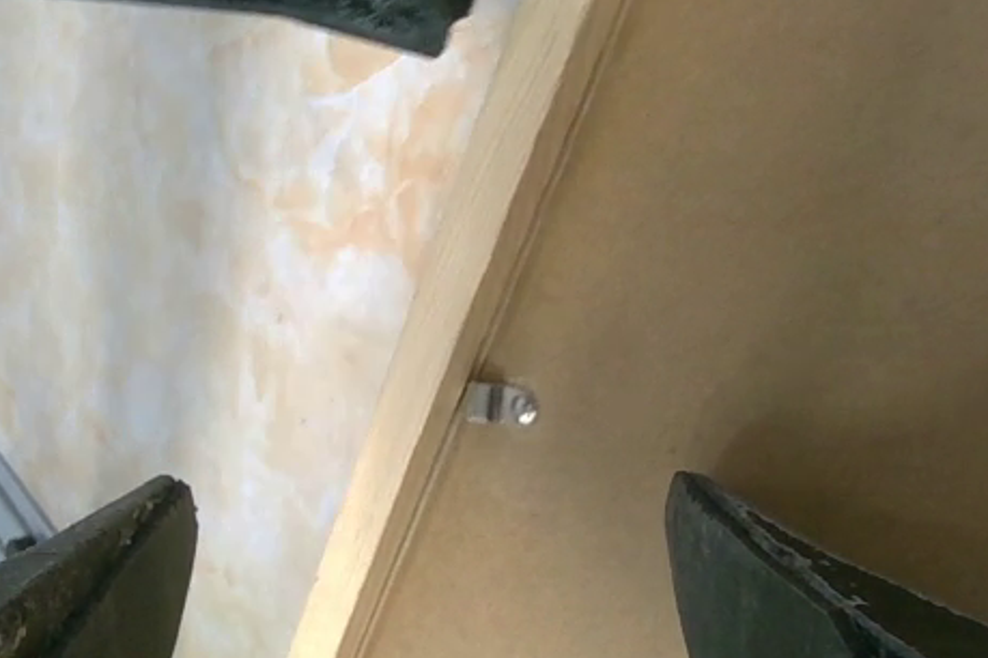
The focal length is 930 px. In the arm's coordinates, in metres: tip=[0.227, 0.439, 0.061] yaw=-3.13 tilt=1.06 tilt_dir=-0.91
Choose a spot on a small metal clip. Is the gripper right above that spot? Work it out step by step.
Small metal clip: at (502, 403)
Spot straight below the gripper: (571, 464)
Error right in the picture ≈ -0.016 m
Error up in the picture ≈ 0.010 m
Picture right, in the arm's axes = (cos(yaw), sin(yaw)) = (cos(-3.13), sin(-3.13)) = (-1.000, -0.012)
Picture up, in the arm's axes = (-sin(yaw), cos(yaw)) = (0.012, -1.000)
Move = error right × picture right + error up × picture up = -0.016 × (-1.000, -0.012) + 0.010 × (0.012, -1.000) = (0.016, -0.010) m
Goal = tip + move = (0.227, 0.439) + (0.016, -0.010) = (0.243, 0.429) m
Length of the move = √(0.016² + (-0.010)²) = 0.019 m
Lined up (within 0.02 m)? 0.019 < 0.02, so yes
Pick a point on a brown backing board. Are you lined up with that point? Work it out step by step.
Brown backing board: at (946, 278)
Spot straight below the gripper: (571, 464)
Error right in the picture ≈ 0.063 m
Error up in the picture ≈ 0.034 m
Picture right, in the arm's axes = (cos(yaw), sin(yaw)) = (cos(-3.13), sin(-3.13)) = (-1.000, -0.012)
Picture up, in the arm's axes = (-sin(yaw), cos(yaw)) = (0.012, -1.000)
Move = error right × picture right + error up × picture up = 0.063 × (-1.000, -0.012) + 0.034 × (0.012, -1.000) = (-0.063, -0.035) m
Goal = tip + move = (0.227, 0.439) + (-0.063, -0.035) = (0.164, 0.404) m
Length of the move = √((-0.063)² + (-0.035)²) = 0.072 m
Lined up (within 0.02 m)? 0.072 ≥ 0.02, so no
